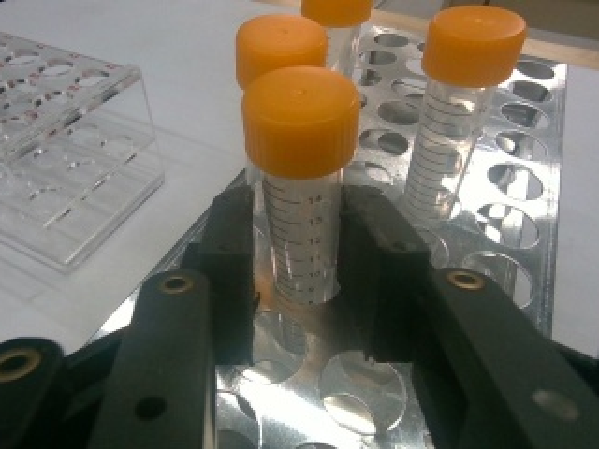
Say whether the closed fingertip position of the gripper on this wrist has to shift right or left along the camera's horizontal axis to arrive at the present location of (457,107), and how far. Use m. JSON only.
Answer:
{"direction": "right", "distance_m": 0.039}

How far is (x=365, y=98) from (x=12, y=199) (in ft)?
0.575

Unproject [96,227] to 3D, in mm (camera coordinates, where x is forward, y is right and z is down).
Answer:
(209, -109, 1)

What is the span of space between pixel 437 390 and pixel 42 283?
0.621 feet

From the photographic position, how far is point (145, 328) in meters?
0.058

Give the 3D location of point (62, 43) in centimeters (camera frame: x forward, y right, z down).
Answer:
(36.0, -22.0, -16.8)

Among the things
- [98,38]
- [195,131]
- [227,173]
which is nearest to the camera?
[227,173]

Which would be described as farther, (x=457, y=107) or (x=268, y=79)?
(x=457, y=107)

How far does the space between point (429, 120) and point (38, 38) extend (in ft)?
1.335

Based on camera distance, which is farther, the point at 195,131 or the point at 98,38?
the point at 98,38

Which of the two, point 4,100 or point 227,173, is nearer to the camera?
point 4,100

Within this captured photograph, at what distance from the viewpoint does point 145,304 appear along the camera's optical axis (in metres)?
0.064

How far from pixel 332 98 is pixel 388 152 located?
0.309ft

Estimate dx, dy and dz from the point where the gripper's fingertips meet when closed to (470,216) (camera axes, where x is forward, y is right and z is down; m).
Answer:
(0.020, 0.054, -0.009)

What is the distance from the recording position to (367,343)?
83mm

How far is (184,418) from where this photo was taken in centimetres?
4.5

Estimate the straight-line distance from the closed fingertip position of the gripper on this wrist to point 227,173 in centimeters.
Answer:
15.2

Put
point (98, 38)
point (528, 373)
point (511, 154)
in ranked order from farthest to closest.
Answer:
point (98, 38)
point (511, 154)
point (528, 373)

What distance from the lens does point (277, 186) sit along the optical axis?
7.5cm

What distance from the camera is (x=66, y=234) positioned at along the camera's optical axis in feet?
0.675

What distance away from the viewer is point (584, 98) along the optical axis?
0.342 metres

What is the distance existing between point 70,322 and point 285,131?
6.40 inches

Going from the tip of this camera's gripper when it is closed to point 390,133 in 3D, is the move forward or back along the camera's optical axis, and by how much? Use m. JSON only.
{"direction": "forward", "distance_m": 0.048}

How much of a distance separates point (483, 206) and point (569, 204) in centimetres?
15.4

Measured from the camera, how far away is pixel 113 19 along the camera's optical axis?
1.315 ft

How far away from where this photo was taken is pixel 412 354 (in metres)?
0.080

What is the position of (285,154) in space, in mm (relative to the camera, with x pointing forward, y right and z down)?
(65, -2, -11)
